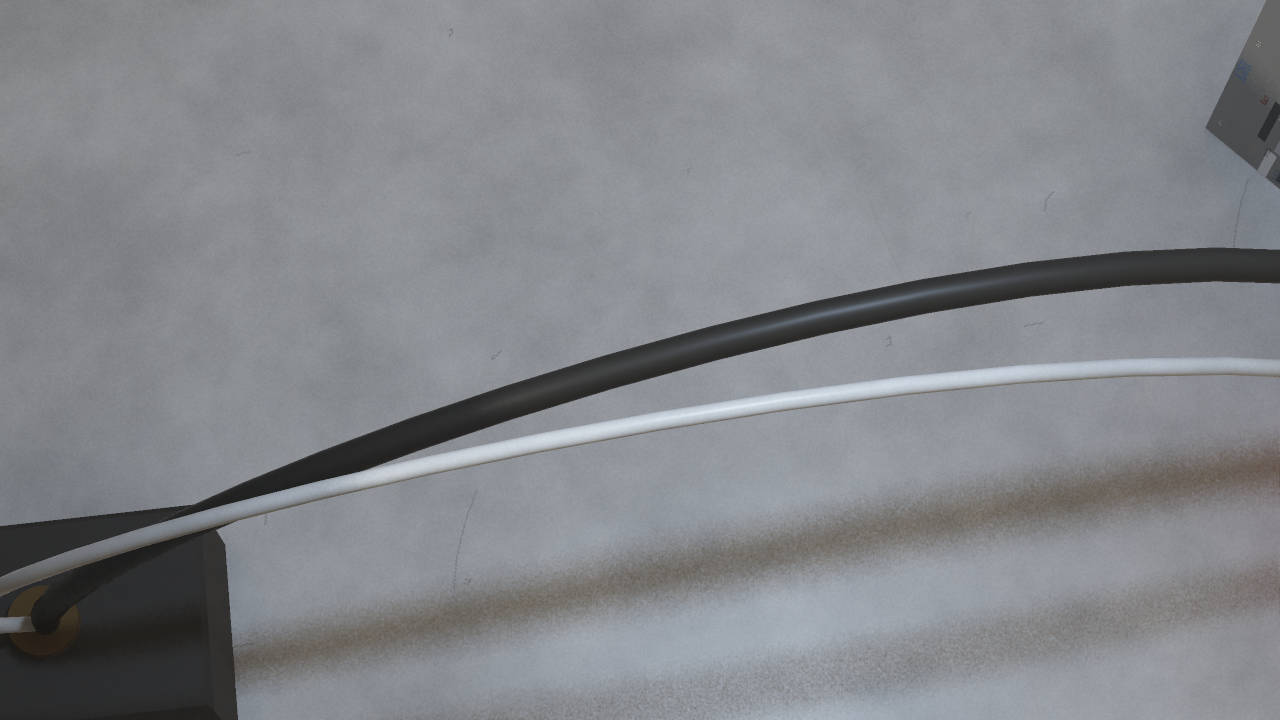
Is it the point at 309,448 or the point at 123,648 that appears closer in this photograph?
the point at 123,648

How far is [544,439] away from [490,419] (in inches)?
1.85

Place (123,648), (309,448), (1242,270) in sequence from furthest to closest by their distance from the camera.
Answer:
(309,448) → (123,648) → (1242,270)

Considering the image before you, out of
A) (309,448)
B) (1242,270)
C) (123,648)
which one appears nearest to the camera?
(1242,270)

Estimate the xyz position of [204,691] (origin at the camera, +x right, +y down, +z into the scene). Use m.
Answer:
(-0.143, 0.109, 0.957)

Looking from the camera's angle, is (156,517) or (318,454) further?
(156,517)

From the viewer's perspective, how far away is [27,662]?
96.0 cm

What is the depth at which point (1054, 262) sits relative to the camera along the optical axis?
793 millimetres

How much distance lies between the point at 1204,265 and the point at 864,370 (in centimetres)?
26.3

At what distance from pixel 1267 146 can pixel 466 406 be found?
0.38 m

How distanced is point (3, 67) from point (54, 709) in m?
0.27

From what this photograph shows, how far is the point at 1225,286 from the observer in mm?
1061

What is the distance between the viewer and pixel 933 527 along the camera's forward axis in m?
1.03

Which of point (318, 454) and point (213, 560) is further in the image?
point (213, 560)

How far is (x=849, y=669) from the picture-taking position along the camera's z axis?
1021 mm

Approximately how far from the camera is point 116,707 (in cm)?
95.5

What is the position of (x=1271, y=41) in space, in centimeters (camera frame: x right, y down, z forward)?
(21.4, -10.8, 98.8)

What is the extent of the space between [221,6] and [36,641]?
268 millimetres

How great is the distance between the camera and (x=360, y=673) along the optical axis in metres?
1.02

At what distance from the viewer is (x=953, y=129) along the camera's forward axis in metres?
1.08

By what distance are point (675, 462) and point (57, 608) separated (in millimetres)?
238

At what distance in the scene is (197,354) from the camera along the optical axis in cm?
105.7

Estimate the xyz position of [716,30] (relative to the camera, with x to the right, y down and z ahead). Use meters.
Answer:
(0.029, -0.123, 1.092)
